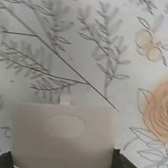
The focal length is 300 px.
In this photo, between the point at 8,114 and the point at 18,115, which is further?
the point at 8,114

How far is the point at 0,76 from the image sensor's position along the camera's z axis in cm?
17.4

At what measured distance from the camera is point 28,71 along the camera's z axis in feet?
0.57

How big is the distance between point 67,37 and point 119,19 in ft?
0.10

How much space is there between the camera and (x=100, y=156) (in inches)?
5.77

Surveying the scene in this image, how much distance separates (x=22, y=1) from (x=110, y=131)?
8.3 cm

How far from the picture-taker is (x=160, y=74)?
178 millimetres

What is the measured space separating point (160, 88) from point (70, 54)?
5.6 cm

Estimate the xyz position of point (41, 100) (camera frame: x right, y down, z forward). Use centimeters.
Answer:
(-2.5, 1.0, 17.8)

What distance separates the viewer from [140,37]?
6.80 inches

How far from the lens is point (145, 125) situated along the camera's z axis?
18.5 centimetres

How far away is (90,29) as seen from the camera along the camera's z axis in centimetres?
17.1

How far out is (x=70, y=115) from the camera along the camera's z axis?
14.4 cm

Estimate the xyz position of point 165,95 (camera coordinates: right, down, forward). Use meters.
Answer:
(0.048, 0.007, 0.181)

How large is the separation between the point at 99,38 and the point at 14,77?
5.3 cm

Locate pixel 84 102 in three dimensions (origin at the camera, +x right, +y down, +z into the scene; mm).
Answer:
(0, 11, 180)

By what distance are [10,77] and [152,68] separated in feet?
0.27

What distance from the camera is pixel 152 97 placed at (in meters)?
0.18

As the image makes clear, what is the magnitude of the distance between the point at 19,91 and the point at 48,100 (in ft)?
0.06
